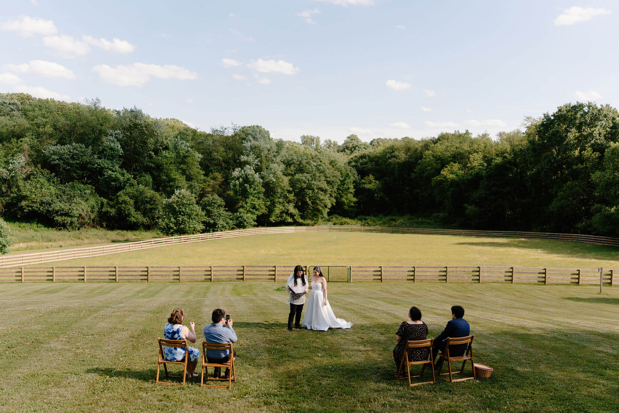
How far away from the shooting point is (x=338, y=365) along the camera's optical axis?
24.5 feet

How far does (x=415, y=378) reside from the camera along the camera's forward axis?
272 inches

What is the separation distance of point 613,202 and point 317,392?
44.2m

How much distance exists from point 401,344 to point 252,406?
2749 millimetres

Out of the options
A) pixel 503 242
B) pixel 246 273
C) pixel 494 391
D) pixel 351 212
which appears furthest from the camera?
pixel 351 212

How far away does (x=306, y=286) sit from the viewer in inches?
385

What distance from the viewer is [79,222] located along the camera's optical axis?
53094 mm

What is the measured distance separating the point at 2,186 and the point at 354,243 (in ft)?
149

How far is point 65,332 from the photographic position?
31.6 ft

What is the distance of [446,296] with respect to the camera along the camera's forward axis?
61.2ft

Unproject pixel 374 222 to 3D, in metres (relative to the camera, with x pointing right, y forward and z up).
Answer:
(12.22, 74.38, -2.98)

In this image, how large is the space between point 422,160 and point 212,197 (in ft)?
138

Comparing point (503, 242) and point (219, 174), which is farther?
point (219, 174)

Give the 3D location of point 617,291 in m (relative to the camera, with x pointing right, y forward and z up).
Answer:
(16.24, 20.67, -4.47)

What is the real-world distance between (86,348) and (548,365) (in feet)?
30.3

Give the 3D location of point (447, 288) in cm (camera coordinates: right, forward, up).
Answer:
(753, 2147, -446)

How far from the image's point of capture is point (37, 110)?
192ft

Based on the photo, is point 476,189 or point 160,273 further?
point 476,189

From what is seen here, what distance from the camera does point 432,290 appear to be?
20844 millimetres

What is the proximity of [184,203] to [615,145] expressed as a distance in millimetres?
47651

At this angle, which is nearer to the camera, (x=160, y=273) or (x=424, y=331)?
(x=424, y=331)

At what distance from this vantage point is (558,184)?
167 ft

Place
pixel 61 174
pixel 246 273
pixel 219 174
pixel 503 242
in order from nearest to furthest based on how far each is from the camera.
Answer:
1. pixel 246 273
2. pixel 503 242
3. pixel 61 174
4. pixel 219 174
